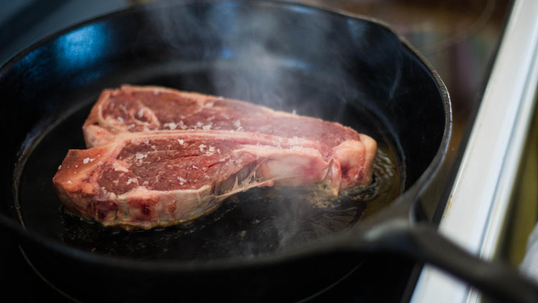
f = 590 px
[INFO] depth reading for the t-bone steak near 198,155 (inches): 14.5
[INFO] depth to pixel 55,59 (inches): 17.1
[INFO] camera depth of pixel 176,48 (inches): 19.3
[INFO] more distant: pixel 264,41 or pixel 486,244: pixel 264,41
[INFO] the t-bone steak near 198,155 to pixel 176,48 dist (inches): 6.1
